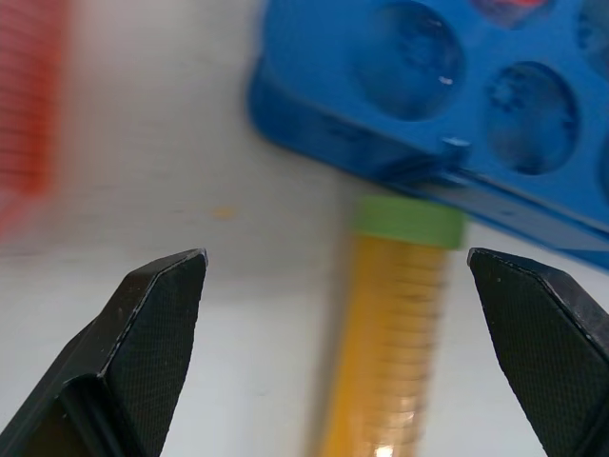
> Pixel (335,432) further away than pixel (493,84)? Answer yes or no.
yes
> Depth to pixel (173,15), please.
124 mm
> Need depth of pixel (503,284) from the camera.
84 mm
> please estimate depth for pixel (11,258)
113 mm
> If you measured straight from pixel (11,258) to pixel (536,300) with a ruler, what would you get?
141 mm
